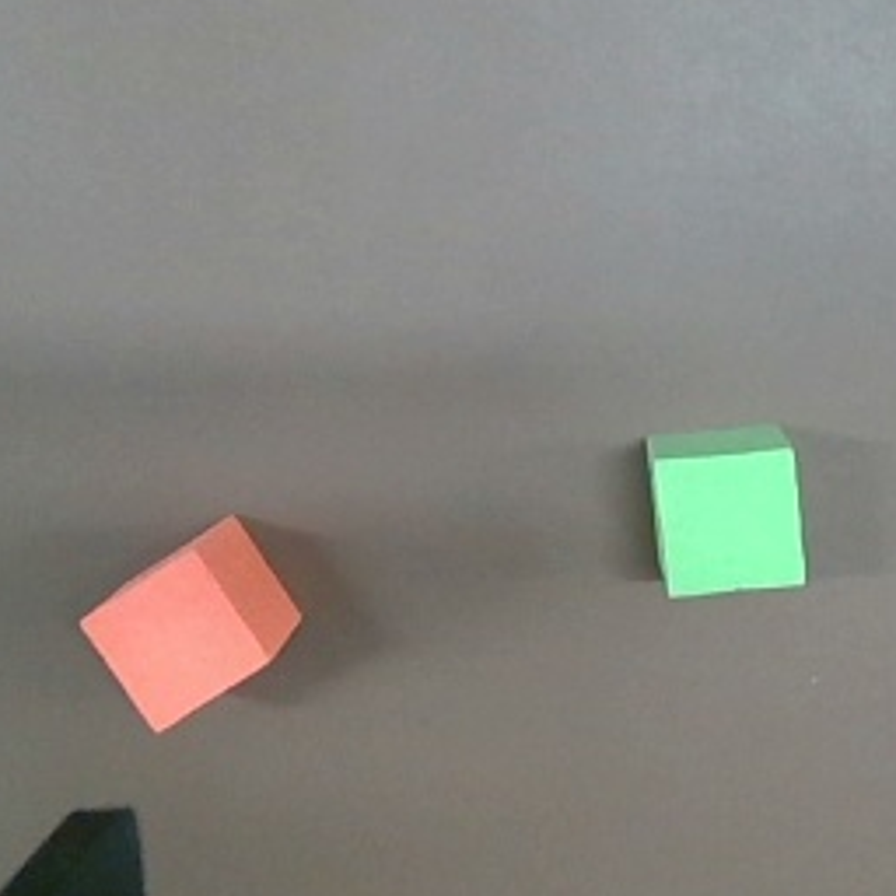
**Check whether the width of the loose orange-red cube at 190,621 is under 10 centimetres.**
yes

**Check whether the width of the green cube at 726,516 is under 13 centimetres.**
yes

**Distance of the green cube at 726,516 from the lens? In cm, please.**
around 56.5 centimetres

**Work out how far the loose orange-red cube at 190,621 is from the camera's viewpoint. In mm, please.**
around 577 millimetres

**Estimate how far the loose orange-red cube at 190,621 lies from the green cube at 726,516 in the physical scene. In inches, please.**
around 9.2 inches

